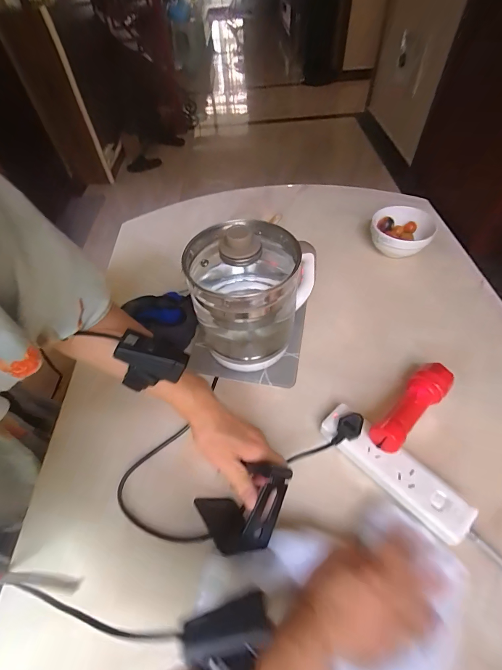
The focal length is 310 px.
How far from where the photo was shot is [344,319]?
2.026 ft

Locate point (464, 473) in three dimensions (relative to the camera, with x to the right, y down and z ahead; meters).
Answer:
(0.295, 0.191, 0.432)

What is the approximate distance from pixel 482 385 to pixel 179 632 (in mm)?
519

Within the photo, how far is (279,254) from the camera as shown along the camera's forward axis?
1.571 ft

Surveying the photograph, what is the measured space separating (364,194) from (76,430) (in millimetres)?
873

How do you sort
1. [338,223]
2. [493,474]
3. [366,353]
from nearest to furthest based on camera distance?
[493,474] → [366,353] → [338,223]

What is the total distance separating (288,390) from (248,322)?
151mm

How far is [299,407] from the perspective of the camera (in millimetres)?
487

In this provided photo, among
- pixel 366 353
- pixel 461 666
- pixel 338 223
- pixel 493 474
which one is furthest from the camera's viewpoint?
pixel 338 223

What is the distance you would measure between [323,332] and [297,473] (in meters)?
0.257

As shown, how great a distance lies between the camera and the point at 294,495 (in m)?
0.445

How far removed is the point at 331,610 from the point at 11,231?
43.5 cm

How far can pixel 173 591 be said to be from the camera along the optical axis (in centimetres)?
34.7

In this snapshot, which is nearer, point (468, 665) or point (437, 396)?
point (468, 665)

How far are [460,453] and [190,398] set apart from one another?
387 mm

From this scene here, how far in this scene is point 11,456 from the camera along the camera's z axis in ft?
1.450

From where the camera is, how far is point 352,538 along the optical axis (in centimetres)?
37.8

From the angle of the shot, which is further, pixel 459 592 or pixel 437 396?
pixel 437 396

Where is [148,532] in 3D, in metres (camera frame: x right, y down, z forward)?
(-0.133, 0.257, 0.402)

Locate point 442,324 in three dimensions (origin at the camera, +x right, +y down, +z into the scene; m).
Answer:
(0.353, -0.019, 0.584)

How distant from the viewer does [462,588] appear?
349 millimetres

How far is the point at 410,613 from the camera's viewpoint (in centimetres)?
32.6
